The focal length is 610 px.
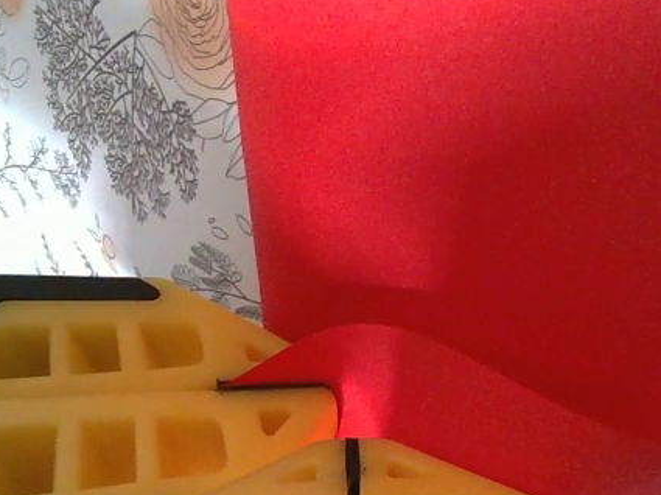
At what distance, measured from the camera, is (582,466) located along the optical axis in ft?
0.242

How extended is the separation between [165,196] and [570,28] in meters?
0.105

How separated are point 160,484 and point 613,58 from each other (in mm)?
80

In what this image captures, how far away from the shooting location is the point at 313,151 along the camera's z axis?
0.334 feet

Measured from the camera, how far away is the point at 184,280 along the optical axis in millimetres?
151

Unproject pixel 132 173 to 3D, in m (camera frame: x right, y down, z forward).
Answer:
(-0.050, -0.019, 0.156)

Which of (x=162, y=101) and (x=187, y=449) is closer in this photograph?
(x=187, y=449)

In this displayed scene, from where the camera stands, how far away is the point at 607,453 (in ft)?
0.235

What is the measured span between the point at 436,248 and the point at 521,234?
14 millimetres

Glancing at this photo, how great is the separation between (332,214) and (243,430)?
0.124 feet

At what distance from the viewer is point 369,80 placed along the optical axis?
8.9 cm

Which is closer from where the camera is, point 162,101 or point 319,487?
point 319,487

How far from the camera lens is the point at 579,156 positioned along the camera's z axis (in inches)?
2.74

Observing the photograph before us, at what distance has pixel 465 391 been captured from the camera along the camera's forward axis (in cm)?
8.6

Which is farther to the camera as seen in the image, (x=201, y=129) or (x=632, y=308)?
(x=201, y=129)

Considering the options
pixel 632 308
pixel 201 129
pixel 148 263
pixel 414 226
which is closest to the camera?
pixel 632 308

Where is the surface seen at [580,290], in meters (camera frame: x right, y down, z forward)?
(0.031, 0.005, 0.074)

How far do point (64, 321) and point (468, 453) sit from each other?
0.226ft

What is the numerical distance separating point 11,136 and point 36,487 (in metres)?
0.162

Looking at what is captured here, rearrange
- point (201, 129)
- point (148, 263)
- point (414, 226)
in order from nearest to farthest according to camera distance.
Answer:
point (414, 226), point (201, 129), point (148, 263)

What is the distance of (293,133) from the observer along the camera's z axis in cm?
10.4

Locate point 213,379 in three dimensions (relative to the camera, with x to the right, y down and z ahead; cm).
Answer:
(-2.0, 2.2, 10.3)

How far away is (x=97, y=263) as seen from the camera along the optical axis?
0.190 m
